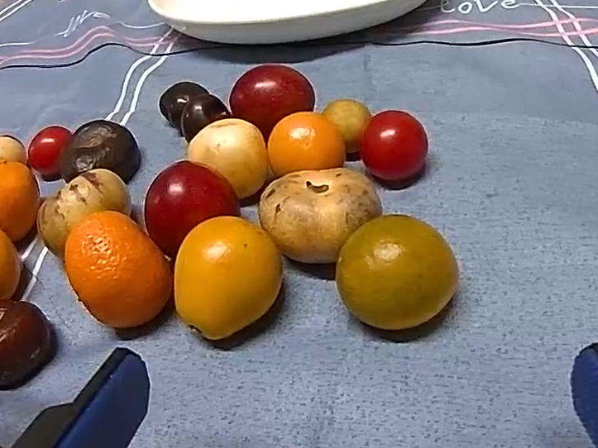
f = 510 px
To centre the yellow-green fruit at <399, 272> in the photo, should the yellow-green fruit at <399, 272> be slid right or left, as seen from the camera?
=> left
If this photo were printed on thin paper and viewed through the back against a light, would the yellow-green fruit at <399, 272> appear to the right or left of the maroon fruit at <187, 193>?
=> left
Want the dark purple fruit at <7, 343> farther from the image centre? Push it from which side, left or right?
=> right
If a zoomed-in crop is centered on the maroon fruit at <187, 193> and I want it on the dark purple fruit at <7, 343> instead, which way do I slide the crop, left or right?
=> left
